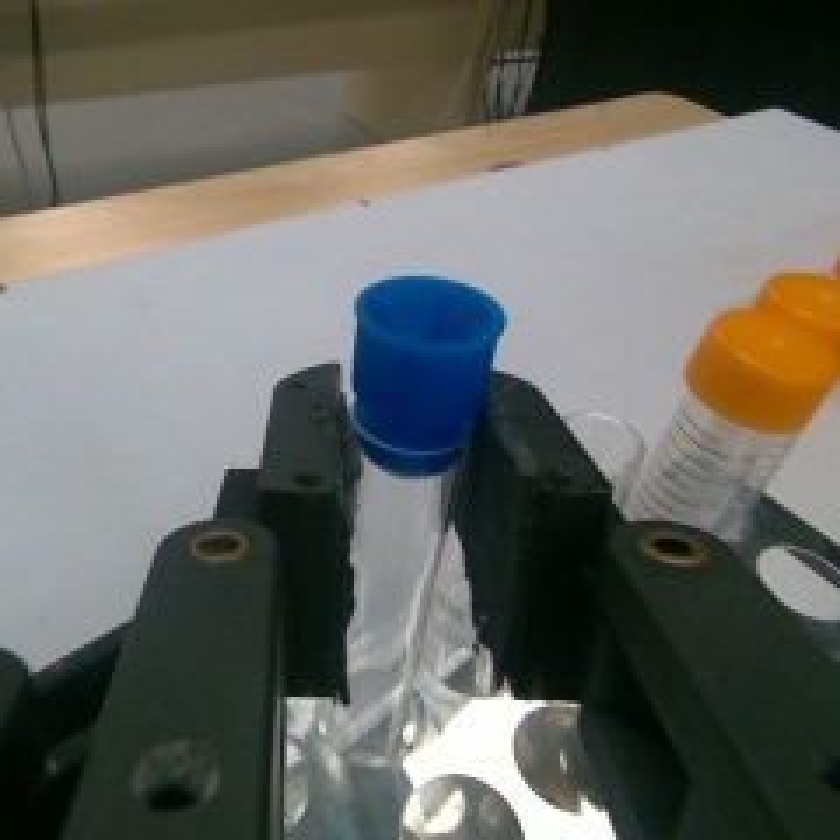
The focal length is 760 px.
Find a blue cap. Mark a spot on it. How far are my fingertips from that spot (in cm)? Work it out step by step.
Where the fingertips would meet: pixel (389, 433), depth ≈ 11.2 cm
Blue cap: pixel (432, 323), depth ≈ 10.0 cm
Ahead = object depth − fingertip depth = 10.0 − 11.2 = -1.2 cm
Right of the fingertips ≈ 0.5 cm
Down from the fingertips ≈ -1.5 cm
Straight-line distance = √(ahead² + right² + down²) = √((-1.2)² + 0.5² + (-1.5)²) = 2.0 cm
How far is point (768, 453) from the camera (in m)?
0.127
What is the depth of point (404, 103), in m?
2.035
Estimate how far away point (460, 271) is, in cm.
38.2
